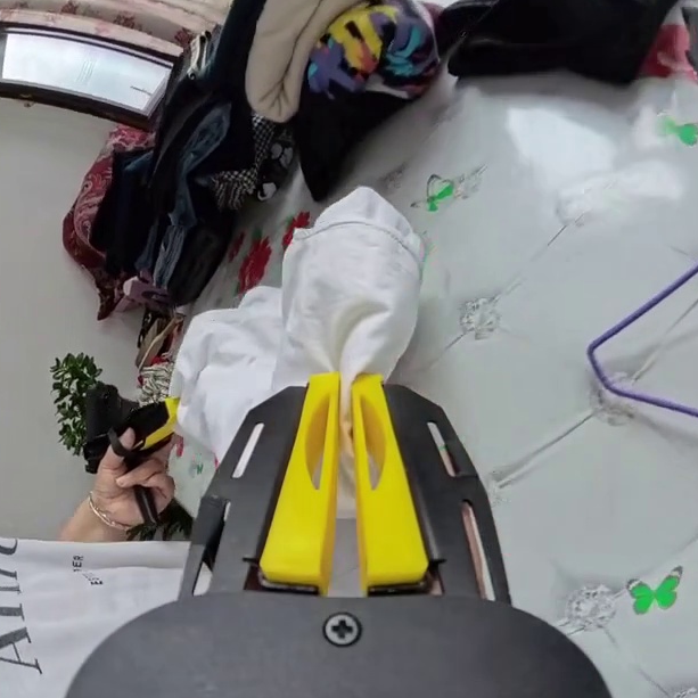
the surface at (272, 152) depth value = 55 centimetres.
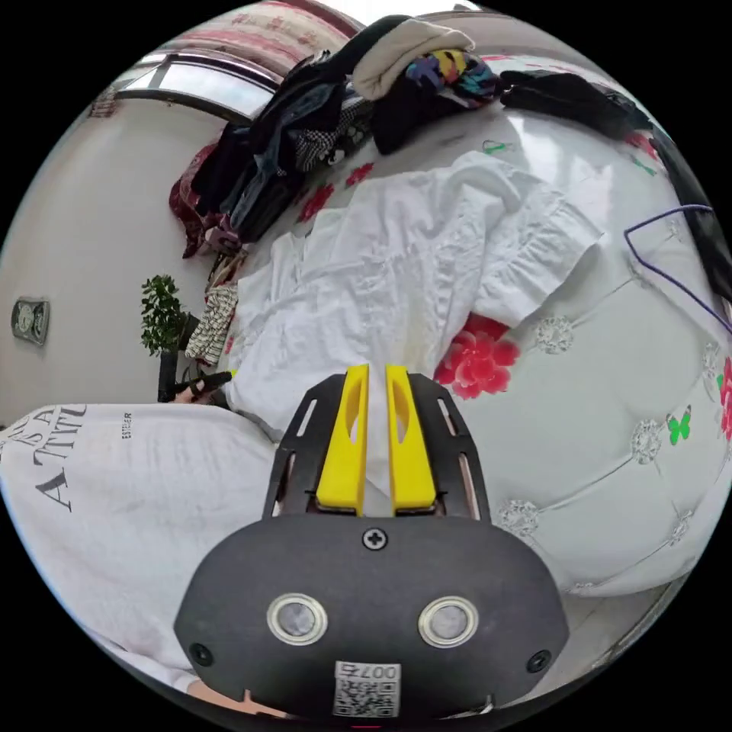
the surface at (508, 478) depth value = 12 centimetres.
